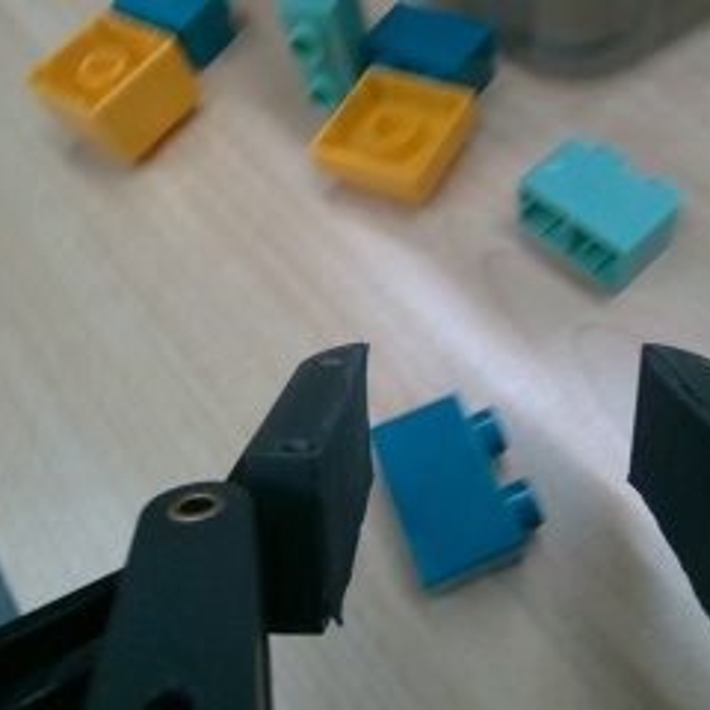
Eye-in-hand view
Q1. If a grayscale depth render shows close things white and distant things black, which would be whiter, the blue brick seen at (x=462, y=495) or the orange brick seen at (x=397, y=134)?
A1. The blue brick

Q2. If the blue brick seen at (x=462, y=495) and the teal brick seen at (x=596, y=208) were packed in a box in reverse order from how the photo shows them, which side would the blue brick seen at (x=462, y=495) be on, left or right?
A2. Right

Q3. If a bug swapped left and right in a detector, which object would it wrongly call the left one, the orange brick seen at (x=397, y=134) or the teal brick seen at (x=596, y=208)?
A3. The teal brick

Q4. If the camera faces along -z, as in OpenGL, which would have the smaller z coordinate, the blue brick seen at (x=462, y=495) or the orange brick seen at (x=397, y=134)?
A4. The orange brick

Q5. Taking the top-left corner as the origin, which would have the maximum y pixel coordinate, the orange brick seen at (x=397, y=134) or the blue brick seen at (x=462, y=495)?
A5. The blue brick

